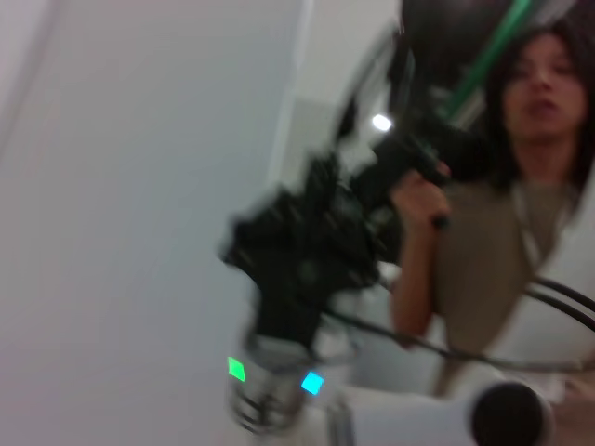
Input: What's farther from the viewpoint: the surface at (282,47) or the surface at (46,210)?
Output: surface at (282,47)
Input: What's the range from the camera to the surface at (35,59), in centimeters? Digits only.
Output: 79.4
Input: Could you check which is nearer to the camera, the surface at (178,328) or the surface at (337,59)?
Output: surface at (178,328)
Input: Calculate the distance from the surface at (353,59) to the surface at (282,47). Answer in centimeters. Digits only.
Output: 127.3
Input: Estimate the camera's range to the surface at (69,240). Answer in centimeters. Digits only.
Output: 71.6
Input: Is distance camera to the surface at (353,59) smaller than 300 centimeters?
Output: yes
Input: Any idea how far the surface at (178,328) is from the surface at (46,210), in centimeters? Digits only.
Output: 22.8
